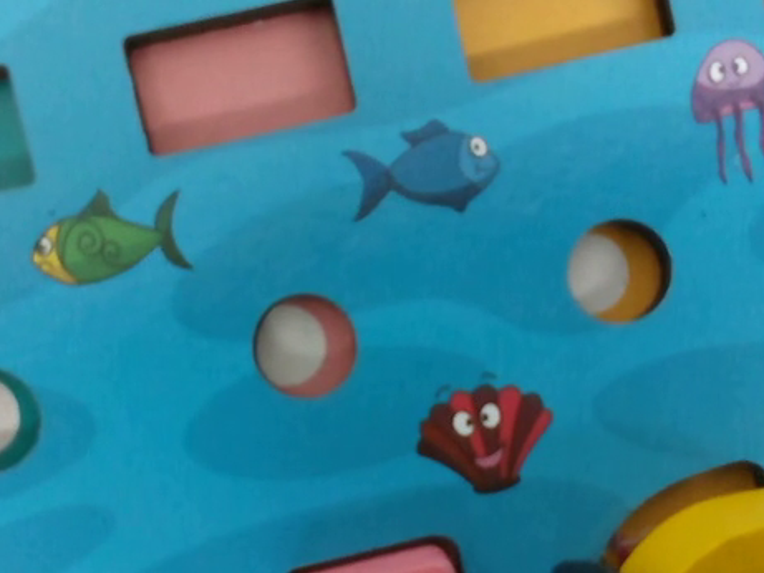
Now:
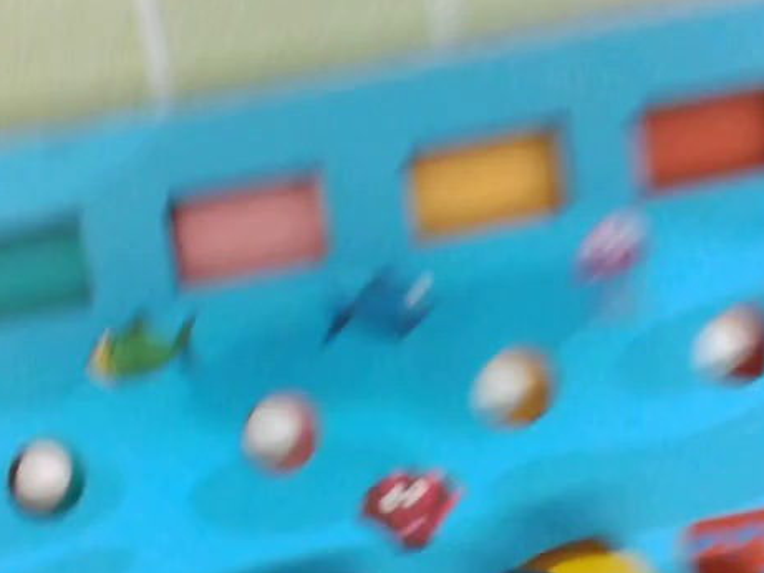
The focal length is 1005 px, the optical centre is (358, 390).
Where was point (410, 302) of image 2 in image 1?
[467, 165]
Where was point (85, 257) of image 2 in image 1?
[22, 117]
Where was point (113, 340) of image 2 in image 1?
[64, 235]
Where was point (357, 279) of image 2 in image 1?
[398, 132]
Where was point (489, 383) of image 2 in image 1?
[581, 267]
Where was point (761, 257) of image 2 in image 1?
out of view
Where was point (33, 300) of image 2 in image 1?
out of view
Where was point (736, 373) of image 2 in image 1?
out of view
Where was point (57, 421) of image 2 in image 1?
out of view
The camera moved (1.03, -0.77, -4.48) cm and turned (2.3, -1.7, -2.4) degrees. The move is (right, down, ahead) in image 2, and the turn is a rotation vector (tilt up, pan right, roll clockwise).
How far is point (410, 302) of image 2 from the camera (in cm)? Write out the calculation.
In image 1: (467, 165)
Lens distortion: small
Without the rotation = (467, 165) rotated by (-2.3, 1.7, 2.4) degrees = (505, 212)
Shift in x = 505 - 410 = 95 px
Pixels from centre = 505 - 358 = 147 px
Depth = (focal length * move right - pixels from centre * move ahead) / shift = (1005 * 1.03 - 147 * (-4.48)) / 95 = (1035.15 - (-658.56)) / 95 = 1693.71 / 95 = 17.8 cm
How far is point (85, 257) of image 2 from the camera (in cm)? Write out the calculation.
In image 1: (22, 117)
Lens distortion: small
Without the rotation = (22, 117) rotated by (-2.3, 1.7, 2.4) degrees = (69, 149)
Shift in y = 149 - 257 = -108 px
Pixels from centre = 149 - 390 = -241 px
Depth = (focal length * move down - pixels from centre * move ahead) / shift = (1005 * (-0.77) - (-241) * (-4.48)) / (-108) = (-773.85 - 1079.68) / (-108) = -1853.53 / (-108) = 17.2 cm
